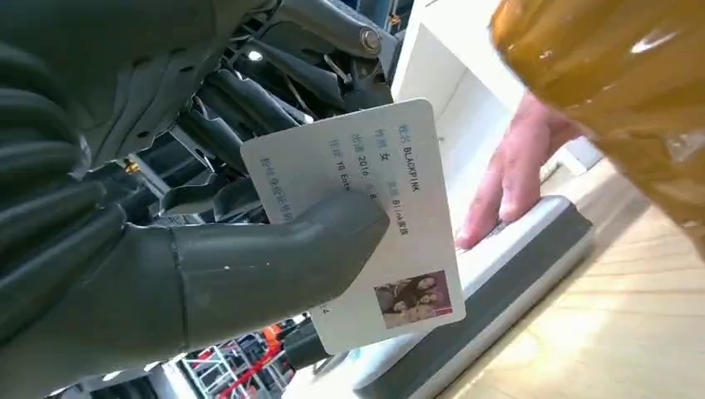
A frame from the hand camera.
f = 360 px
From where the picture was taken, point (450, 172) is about 856mm away.
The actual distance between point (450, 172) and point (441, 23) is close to 525mm.
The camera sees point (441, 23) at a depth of 359mm.
